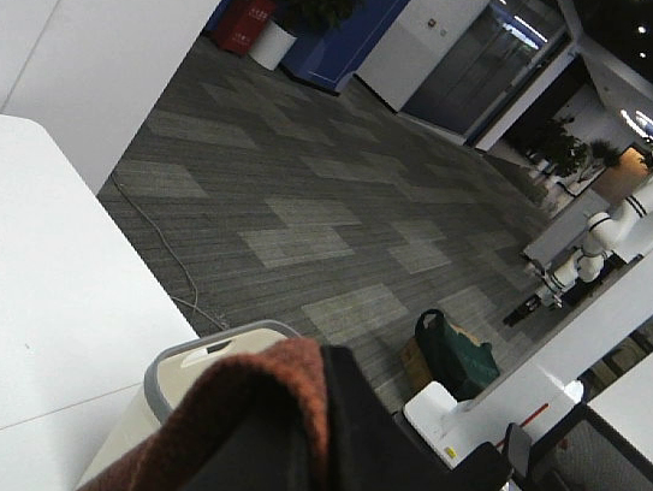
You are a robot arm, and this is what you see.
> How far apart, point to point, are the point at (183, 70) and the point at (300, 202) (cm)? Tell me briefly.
The distance from the point at (183, 70) to the point at (300, 202) is 141cm.
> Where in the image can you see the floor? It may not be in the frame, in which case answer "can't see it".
(327, 225)
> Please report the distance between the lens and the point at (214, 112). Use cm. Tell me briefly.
The point at (214, 112) appears at a camera distance of 398cm.
